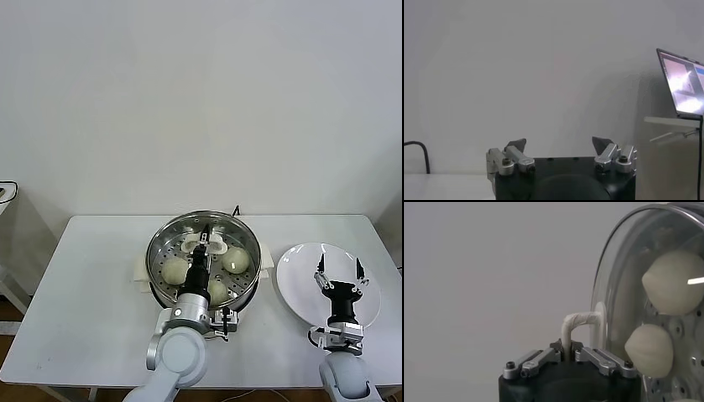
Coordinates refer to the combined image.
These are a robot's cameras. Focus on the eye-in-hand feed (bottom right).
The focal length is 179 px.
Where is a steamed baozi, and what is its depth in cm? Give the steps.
Position in the image: (674, 281)
Endpoints: (663, 254), (692, 311)
Apparent size = √((692 - 663)² + (311 - 254)²) = 64 px
Real size ≈ 7.1 cm
Distance from the camera = focal length · real size / apparent size = 179 · 7.1 / 64 = 19.9 cm
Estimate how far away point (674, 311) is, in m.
0.199
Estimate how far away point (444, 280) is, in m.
0.506
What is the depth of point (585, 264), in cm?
53.2
